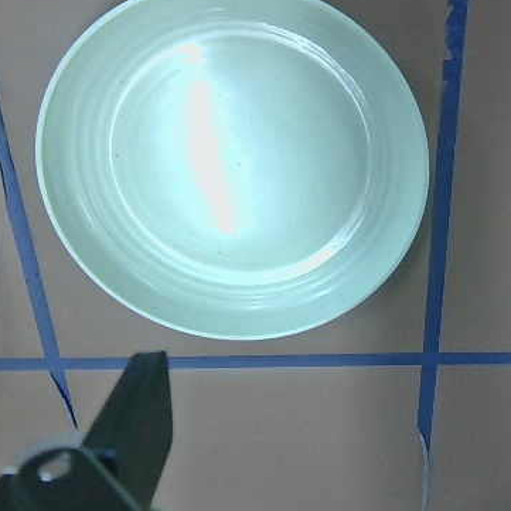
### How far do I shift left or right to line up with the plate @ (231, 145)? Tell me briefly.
Approximately 6.2 centimeters to the left.

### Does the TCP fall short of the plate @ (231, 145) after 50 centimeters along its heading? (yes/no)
no

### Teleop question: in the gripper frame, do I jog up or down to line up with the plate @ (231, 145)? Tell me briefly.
Go up.

